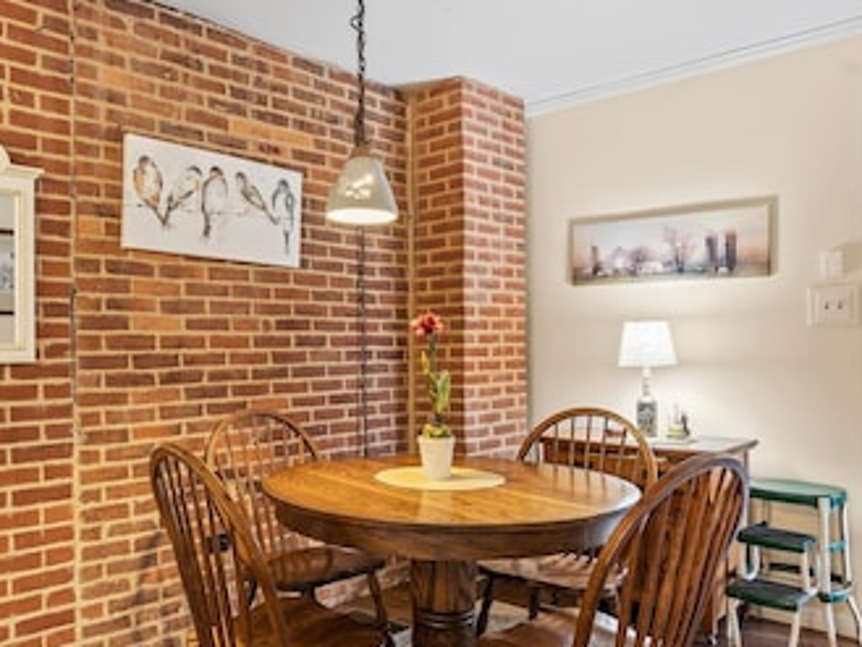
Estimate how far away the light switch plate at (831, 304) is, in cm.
315.6
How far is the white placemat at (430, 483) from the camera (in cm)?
230.7
